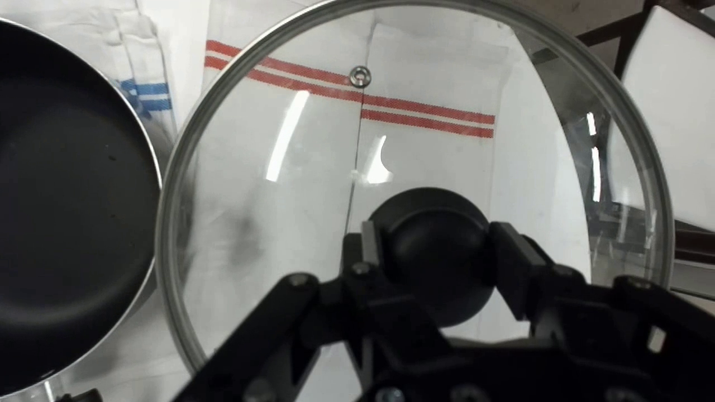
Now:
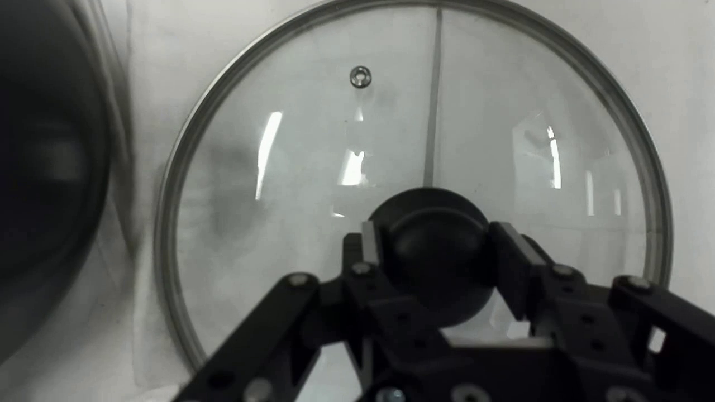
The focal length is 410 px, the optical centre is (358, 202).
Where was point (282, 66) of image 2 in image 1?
[278, 186]
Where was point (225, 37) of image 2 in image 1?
[250, 168]
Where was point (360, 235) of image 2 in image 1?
on the gripper
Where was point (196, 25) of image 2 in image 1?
[235, 160]
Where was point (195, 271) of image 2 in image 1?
[219, 289]
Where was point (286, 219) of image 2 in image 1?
[272, 265]
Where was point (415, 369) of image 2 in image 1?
on the gripper
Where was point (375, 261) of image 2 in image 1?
on the gripper
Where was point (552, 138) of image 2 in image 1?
hidden
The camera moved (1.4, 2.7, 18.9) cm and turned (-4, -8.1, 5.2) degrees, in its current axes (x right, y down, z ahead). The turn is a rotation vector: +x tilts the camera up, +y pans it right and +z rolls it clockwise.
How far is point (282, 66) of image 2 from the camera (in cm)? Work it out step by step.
Match in image 1: (278, 186)
Lens distortion: small
Without the rotation = (278, 186) rotated by (4, 8.1, -5.2) degrees = (334, 162)
Parallax in y = 162 - 66 = 96 px
Pixels from centre = 162 - 202 = -40 px
Depth = (focal length * move down - pixels from centre * move ahead) / parallax = (410 * 2.7 - (-40) * 18.9) / 96 = (1107 - (-756)) / 96 = 1863 / 96 = 19.4 cm
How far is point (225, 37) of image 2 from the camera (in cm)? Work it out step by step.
Match in image 1: (250, 168)
Lens distortion: small
Without the rotation = (250, 168) rotated by (4, 8.1, -5.2) degrees = (306, 147)
Parallax in y = 147 - 37 = 110 px
Pixels from centre = 147 - 202 = -55 px
Depth = (focal length * move down - pixels from centre * move ahead) / parallax = (410 * 2.7 - (-55) * 18.9) / 110 = (1107 - (-1039.5)) / 110 = 2146.5 / 110 = 19.5 cm
